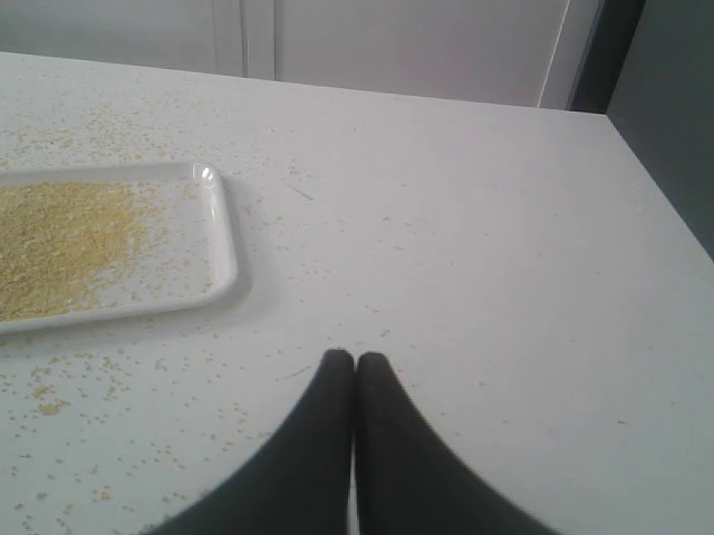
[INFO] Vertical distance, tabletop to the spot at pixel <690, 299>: 0.0 cm
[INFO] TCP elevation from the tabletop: 16.2 cm
